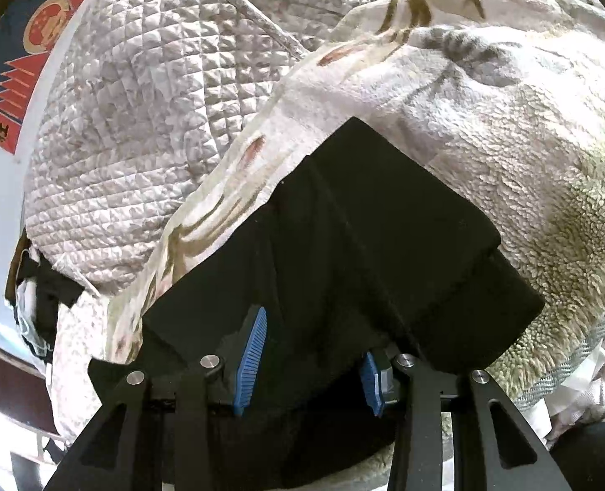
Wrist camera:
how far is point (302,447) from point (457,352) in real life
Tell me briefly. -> Roughly 0.094 m in a straight line.
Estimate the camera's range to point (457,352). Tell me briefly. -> I'd estimate 0.086 m.
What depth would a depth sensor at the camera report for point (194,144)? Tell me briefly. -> The depth is 0.426 m.
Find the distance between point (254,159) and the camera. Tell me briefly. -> The camera is 0.317 m from point (254,159).
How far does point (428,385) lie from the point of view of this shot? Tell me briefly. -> The camera is 0.063 m from point (428,385).
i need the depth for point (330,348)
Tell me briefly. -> Point (330,348) sits about 0.115 m away.
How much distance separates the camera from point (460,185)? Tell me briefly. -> The depth is 0.114 m.
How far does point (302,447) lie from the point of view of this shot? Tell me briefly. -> Roughly 0.107 m from the viewpoint.
